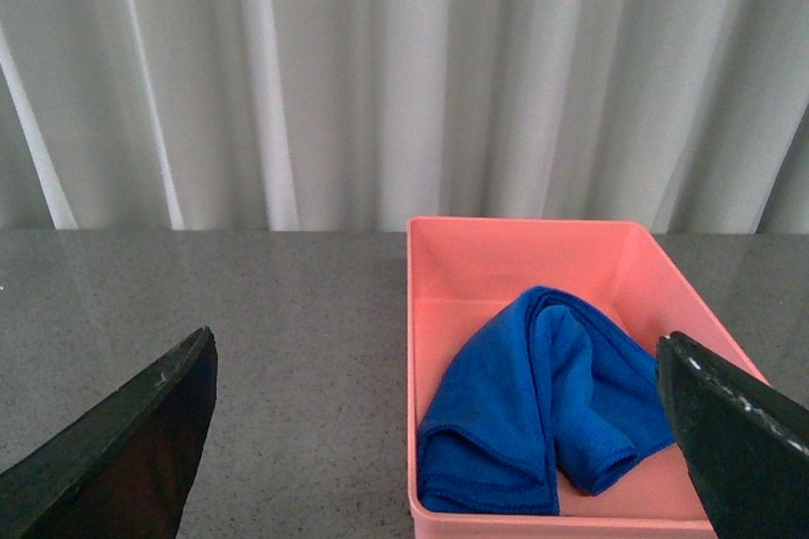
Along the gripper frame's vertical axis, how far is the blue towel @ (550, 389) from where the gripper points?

Down: 24.2 centimeters

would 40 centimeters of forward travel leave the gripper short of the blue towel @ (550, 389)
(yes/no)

No

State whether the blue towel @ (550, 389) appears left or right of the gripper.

right

